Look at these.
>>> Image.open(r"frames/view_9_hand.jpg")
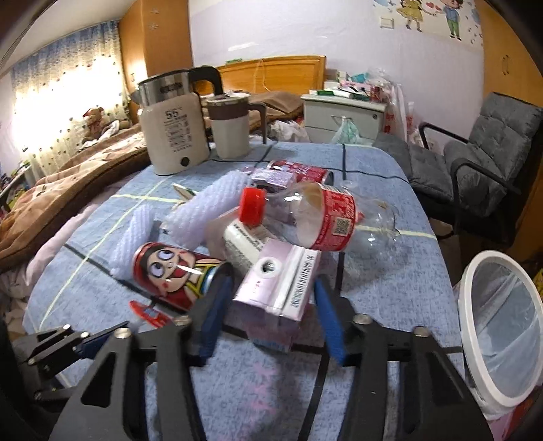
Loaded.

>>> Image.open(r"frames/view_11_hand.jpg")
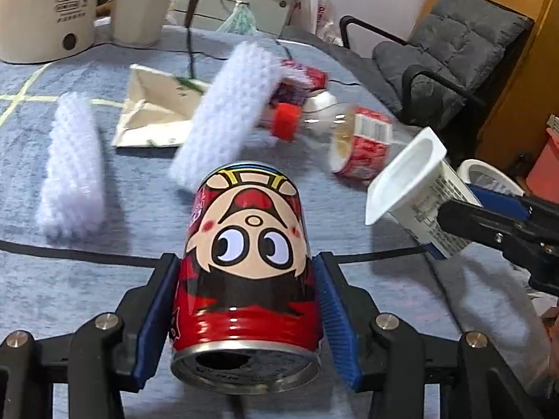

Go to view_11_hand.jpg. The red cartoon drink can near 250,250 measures 4.5 centimetres across.
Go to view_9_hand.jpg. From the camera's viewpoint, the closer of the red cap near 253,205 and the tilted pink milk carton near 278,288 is the tilted pink milk carton.
